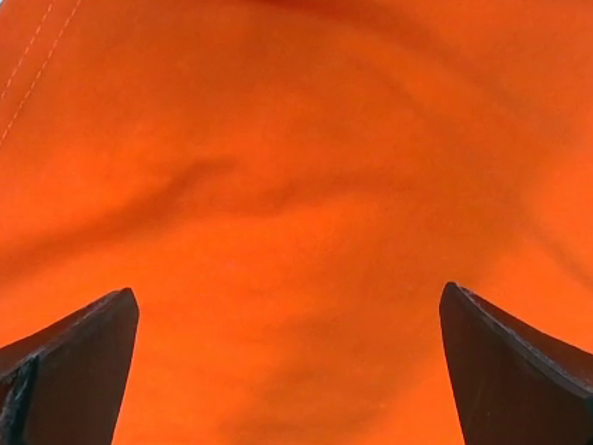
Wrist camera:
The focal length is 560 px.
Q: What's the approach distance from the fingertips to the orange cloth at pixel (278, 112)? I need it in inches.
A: The axial distance from the jaws to the orange cloth at pixel (278, 112) is 2.8 inches.
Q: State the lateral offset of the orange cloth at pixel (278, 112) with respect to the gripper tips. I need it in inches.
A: Measured sideways from the fingers, the position of the orange cloth at pixel (278, 112) is 0.1 inches left.
